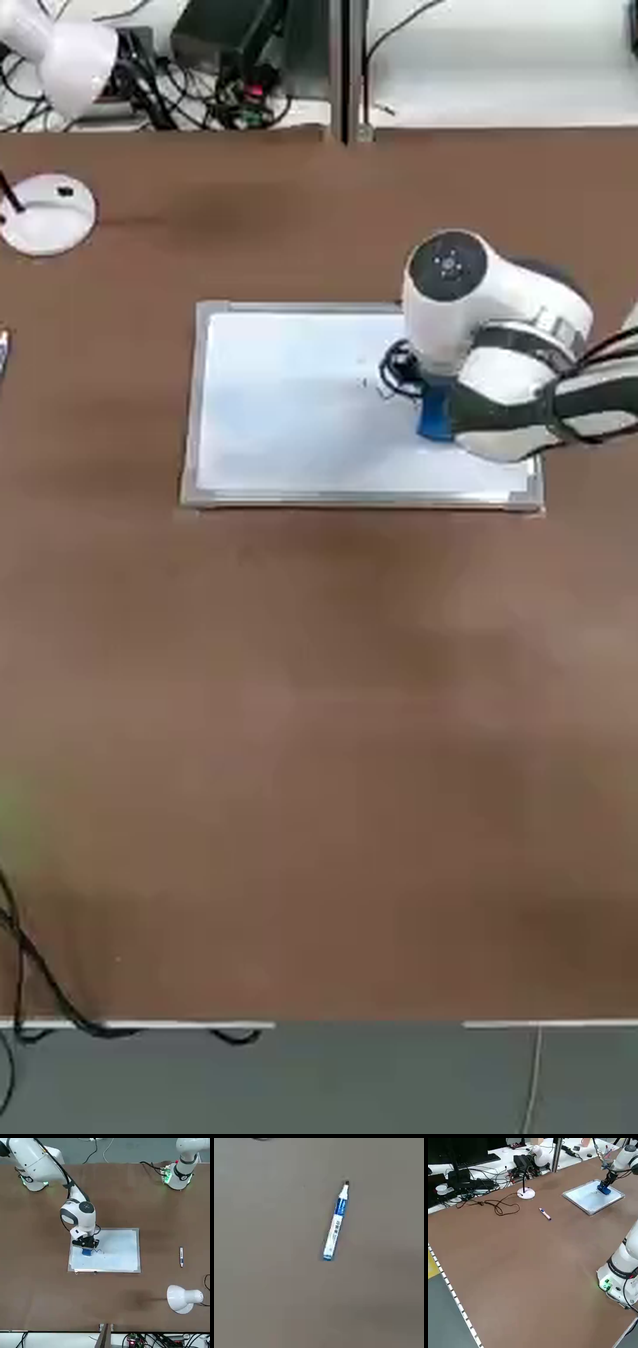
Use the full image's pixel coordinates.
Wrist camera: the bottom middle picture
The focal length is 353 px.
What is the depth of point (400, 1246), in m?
0.615
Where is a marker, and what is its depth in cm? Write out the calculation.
Pixel: (334, 1221)
Endpoints: (326, 1259), (347, 1180)
Size in the image = sqrt((347 - 326)**2 + (1259 - 1180)**2) = 82 px
Real size ~ 13.6 cm
Depth = focal length * real size / size in the image = 353 * 13.6 / 82 = 58.5 cm
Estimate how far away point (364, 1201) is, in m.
0.596
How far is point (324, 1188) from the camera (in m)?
0.589
